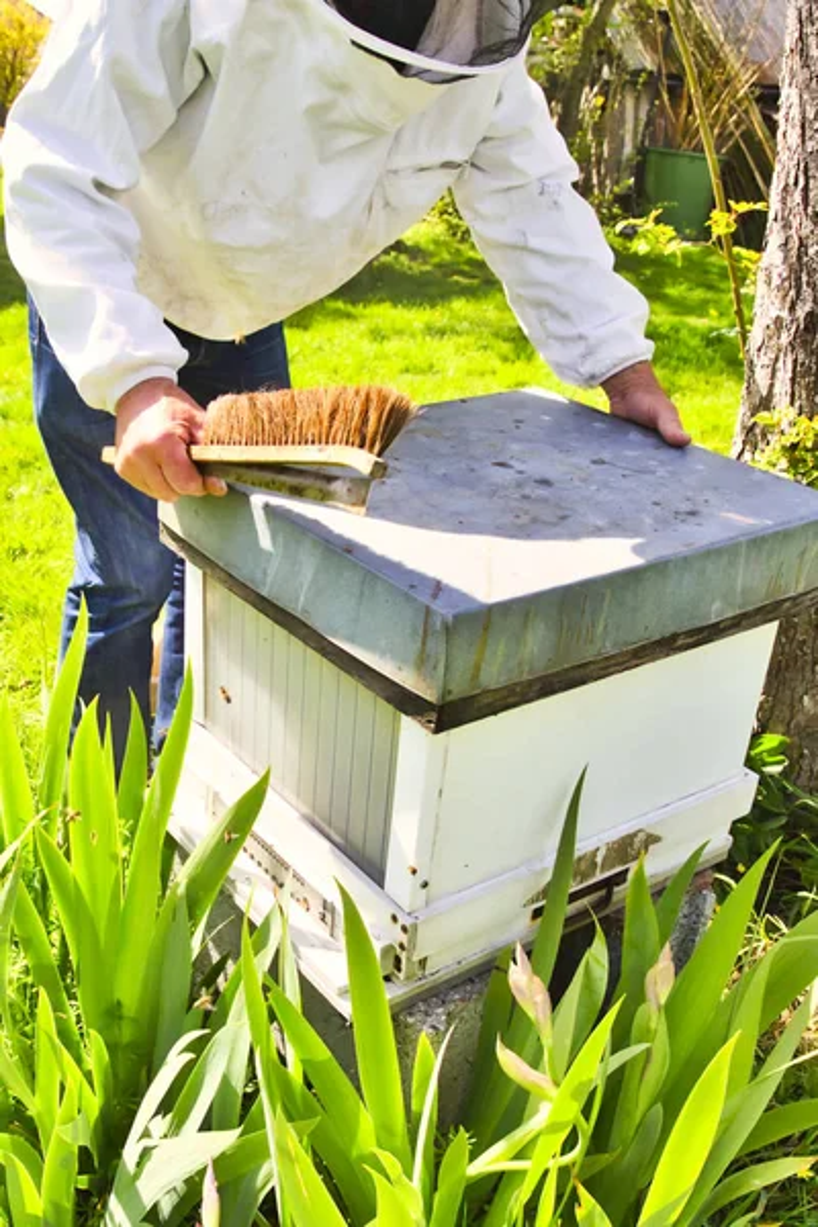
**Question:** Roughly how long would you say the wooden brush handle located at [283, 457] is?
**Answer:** Roughly 0.26 metres

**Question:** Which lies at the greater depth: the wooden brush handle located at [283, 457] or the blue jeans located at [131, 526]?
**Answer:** The blue jeans

